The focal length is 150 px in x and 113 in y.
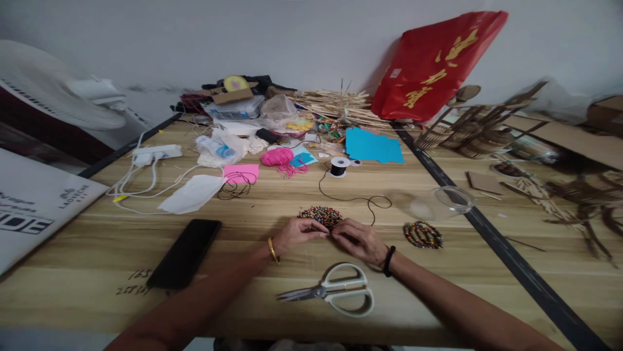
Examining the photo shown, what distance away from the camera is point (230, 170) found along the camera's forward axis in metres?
0.518

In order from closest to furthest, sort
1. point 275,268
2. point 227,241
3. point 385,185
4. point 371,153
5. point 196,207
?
point 275,268, point 227,241, point 196,207, point 385,185, point 371,153

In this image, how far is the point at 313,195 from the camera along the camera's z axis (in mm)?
445

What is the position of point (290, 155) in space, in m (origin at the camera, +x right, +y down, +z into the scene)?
(-0.052, -0.104, 0.517)

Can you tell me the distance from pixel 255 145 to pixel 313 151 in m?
0.230

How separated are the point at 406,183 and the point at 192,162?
75.6cm

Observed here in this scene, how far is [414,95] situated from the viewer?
69.6 cm

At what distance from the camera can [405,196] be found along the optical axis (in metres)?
0.438

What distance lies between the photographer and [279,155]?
49.6 cm

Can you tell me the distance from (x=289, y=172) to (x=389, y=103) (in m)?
0.690

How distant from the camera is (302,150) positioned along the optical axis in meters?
0.607

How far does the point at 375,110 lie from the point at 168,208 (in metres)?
1.013

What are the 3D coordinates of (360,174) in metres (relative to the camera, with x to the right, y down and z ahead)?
(0.188, -0.020, 0.514)

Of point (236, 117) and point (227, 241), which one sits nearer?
point (227, 241)

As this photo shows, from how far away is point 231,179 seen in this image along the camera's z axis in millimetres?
489

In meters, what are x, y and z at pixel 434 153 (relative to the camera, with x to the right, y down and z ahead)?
(0.518, -0.133, 0.606)

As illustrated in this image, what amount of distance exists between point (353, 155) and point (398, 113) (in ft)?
1.588

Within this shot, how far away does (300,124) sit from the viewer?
0.649 meters

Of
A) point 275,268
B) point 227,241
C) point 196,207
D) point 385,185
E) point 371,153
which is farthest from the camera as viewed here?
point 371,153

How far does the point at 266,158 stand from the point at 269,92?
0.482m

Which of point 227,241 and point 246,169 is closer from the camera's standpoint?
point 227,241

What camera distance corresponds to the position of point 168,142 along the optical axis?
0.645m

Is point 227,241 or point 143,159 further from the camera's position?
point 143,159
